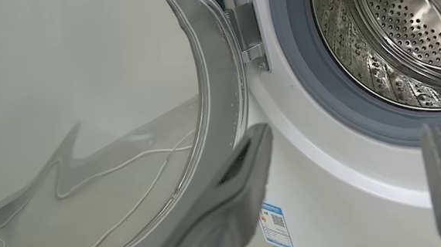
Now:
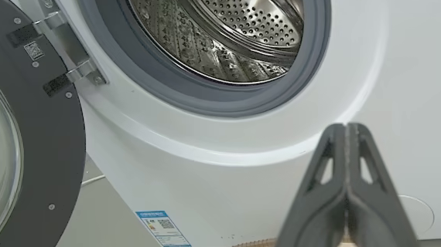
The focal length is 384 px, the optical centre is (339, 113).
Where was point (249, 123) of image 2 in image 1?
[402, 154]
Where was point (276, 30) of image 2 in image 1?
[435, 48]
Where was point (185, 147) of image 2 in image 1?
[324, 156]
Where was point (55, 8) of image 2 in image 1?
out of view
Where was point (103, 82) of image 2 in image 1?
[266, 68]
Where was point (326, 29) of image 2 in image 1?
out of view
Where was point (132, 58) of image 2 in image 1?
[302, 53]
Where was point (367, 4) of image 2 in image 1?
out of view
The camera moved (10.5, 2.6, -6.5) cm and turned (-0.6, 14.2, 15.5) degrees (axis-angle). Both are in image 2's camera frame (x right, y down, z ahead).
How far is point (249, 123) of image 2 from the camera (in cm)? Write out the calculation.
Match in image 1: (402, 154)
Lens distortion: small
Without the rotation = (402, 154) rotated by (0.6, -14.2, -15.5) degrees = (315, 144)
Disparity in x = 315 - 249 = 66 px
Pixels from centre = 315 - 339 = -24 px
Depth = (focal length * move right - pixels from centre * move ahead) / disparity = (384 * 10.5 - (-24) * (-6.5)) / 66 = (4032 - 156) / 66 = 3876 / 66 = 58.7 cm
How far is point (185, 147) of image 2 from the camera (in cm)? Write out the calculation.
Match in image 1: (324, 156)
Lens distortion: small
Without the rotation = (324, 156) rotated by (0.6, -14.2, -15.5) degrees = (239, 169)
Disparity in x = 239 - 185 = 54 px
Pixels from centre = 239 - 339 = -100 px
Depth = (focal length * move right - pixels from centre * move ahead) / disparity = (384 * 10.5 - (-100) * (-6.5)) / 54 = (4032 - 650) / 54 = 3382 / 54 = 62.6 cm
